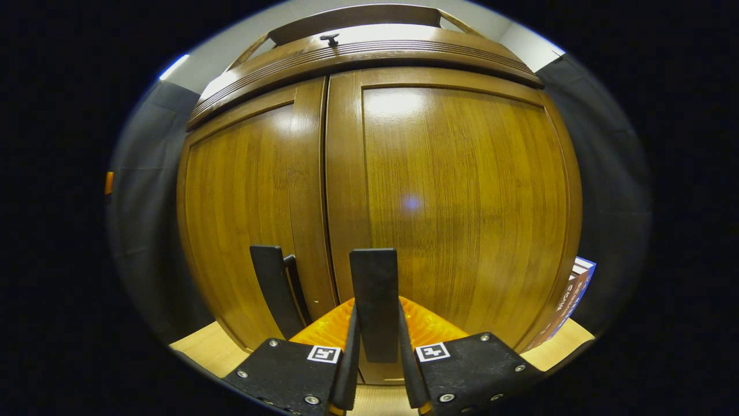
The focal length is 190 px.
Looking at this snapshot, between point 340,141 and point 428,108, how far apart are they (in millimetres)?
86

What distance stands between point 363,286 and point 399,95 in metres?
0.18

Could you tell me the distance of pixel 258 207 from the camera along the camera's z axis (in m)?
0.16

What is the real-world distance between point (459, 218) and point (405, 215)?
4.7cm

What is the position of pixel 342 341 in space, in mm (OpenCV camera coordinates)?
(-16, 82, 79)

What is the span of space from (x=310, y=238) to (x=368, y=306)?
79 millimetres

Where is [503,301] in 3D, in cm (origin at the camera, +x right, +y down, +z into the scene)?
(14.7, 11.3, 14.2)

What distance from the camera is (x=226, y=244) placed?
16.6cm

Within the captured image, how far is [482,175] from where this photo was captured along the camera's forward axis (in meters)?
0.14

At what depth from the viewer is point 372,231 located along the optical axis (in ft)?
0.49

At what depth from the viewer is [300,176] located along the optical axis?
0.15m

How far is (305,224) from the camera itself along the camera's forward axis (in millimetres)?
150

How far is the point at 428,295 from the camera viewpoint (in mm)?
150

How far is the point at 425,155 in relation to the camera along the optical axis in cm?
14.0

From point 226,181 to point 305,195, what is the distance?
110 mm

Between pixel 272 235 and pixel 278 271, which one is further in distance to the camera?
pixel 272 235

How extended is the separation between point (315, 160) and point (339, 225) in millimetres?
66

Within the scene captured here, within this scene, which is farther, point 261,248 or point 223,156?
point 223,156

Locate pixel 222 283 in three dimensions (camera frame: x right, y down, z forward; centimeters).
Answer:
(-20.7, 11.3, 17.6)

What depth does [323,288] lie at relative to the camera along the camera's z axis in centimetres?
15.1
